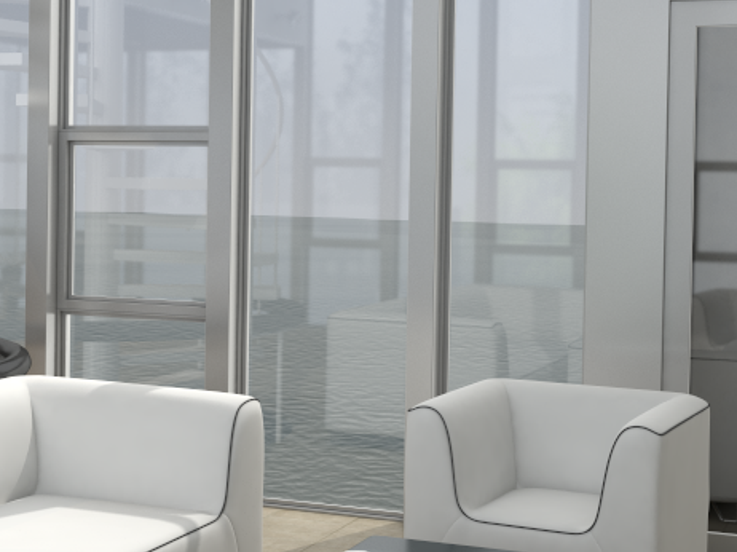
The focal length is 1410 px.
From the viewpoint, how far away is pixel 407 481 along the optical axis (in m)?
4.47

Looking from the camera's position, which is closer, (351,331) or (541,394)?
(541,394)

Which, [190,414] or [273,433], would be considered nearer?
[190,414]

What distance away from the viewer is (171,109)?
6.20m

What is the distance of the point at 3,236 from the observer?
6554 mm

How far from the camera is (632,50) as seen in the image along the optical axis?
210 inches

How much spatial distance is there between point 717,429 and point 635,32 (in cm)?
153

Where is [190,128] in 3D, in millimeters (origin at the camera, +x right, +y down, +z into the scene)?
(-778, -646, 6168)

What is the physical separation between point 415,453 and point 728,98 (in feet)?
6.20

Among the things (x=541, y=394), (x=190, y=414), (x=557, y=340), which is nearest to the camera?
(x=190, y=414)

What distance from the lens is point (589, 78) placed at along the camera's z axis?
5.52 meters

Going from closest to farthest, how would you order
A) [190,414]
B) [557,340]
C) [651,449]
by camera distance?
[651,449] < [190,414] < [557,340]

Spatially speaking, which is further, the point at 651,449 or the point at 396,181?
the point at 396,181

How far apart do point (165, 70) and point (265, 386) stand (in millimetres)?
1455

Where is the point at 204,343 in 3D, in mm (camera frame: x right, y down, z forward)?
(-714, 295, 6202)

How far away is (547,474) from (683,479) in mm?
562

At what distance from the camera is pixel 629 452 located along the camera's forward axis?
4142mm

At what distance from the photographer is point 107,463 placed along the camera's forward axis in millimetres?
4542

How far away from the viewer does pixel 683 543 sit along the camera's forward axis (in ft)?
14.4

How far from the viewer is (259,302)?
6.10 metres

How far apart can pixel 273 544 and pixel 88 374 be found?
1.44m

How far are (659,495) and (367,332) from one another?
2.02 metres

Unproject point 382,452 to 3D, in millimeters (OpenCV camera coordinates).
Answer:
(57, 732, 5928)
